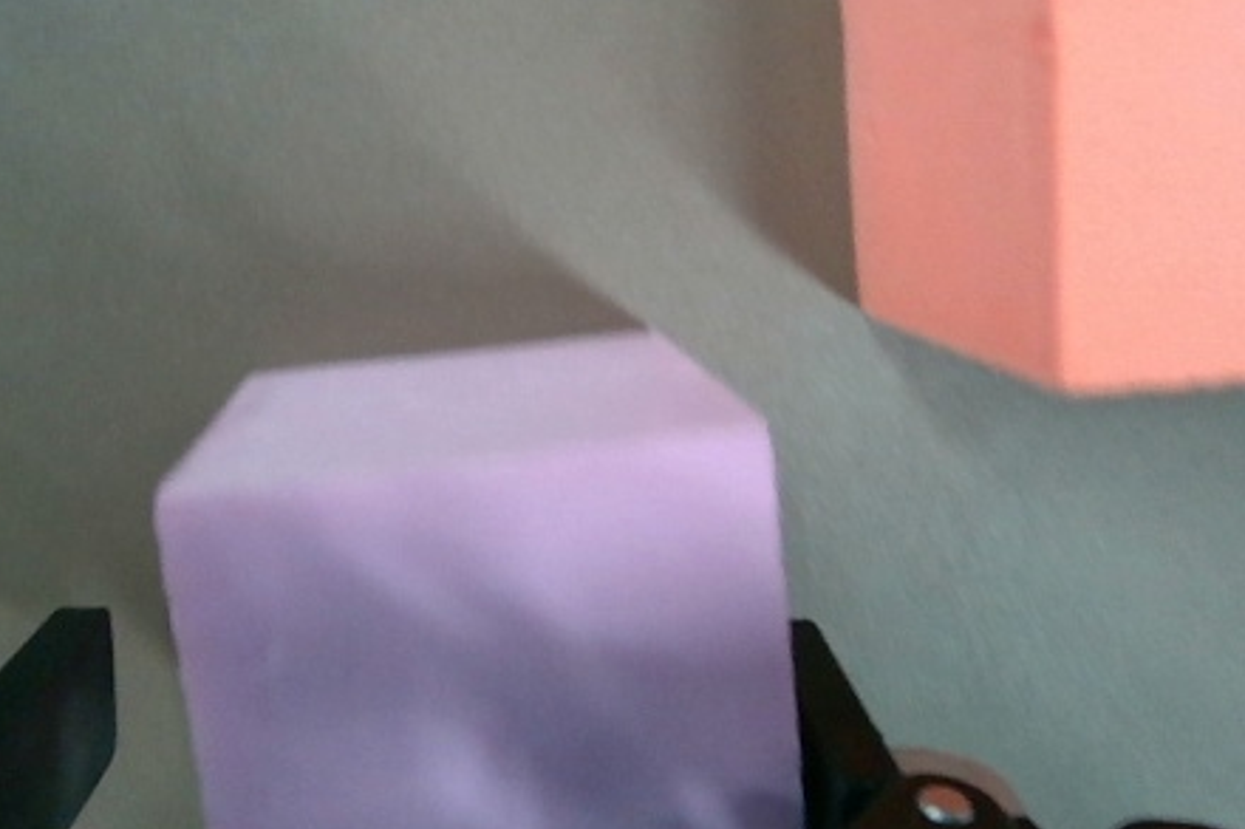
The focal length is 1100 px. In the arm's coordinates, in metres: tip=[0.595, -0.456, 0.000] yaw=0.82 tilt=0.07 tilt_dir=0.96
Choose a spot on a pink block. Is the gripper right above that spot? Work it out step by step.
Pink block: pixel (482, 643)
Going straight down, the gripper lands at: (438, 672)
Offset right in the image ≈ 0.005 m
Offset up in the image ≈ 0.028 m
Image right, in the arm's axes = (cos(yaw), sin(yaw)) = (cos(0.82), sin(0.82)) = (0.682, 0.731)
Image up, in the arm's axes = (-sin(yaw), cos(yaw)) = (-0.731, 0.682)
Move = offset right × image right + offset up × image up = 0.005 × (0.682, 0.731) + 0.028 × (-0.731, 0.682) = (-0.017, 0.023) m
Target = tip + move = (0.595, -0.456) + (-0.017, 0.023) = (0.578, -0.433) m
Distance to move = √((-0.017)² + 0.023²) = 0.029 m
Lined up (within 0.02 m)? 0.029 ≥ 0.02, so no
